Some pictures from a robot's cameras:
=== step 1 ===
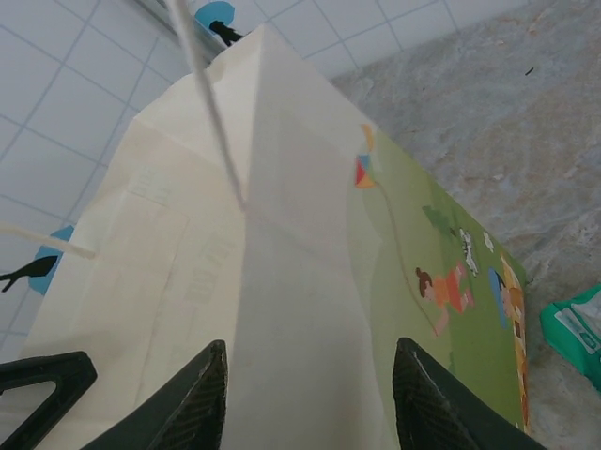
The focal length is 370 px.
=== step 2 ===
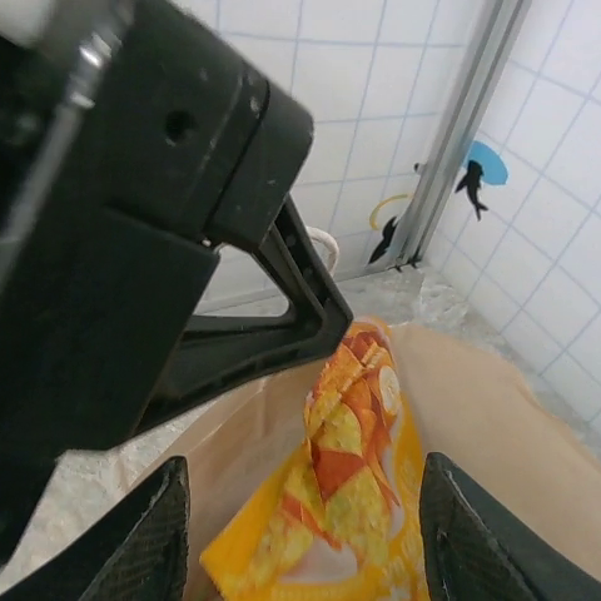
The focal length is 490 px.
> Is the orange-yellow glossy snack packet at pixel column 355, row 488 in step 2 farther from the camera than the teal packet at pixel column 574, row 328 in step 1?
No
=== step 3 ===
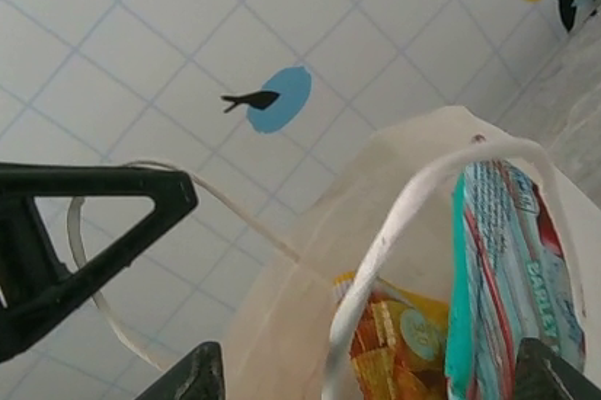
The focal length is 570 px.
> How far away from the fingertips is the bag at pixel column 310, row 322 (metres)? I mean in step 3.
0.199
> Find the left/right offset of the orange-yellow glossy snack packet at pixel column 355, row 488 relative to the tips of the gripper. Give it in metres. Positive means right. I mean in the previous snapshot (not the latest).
0.018
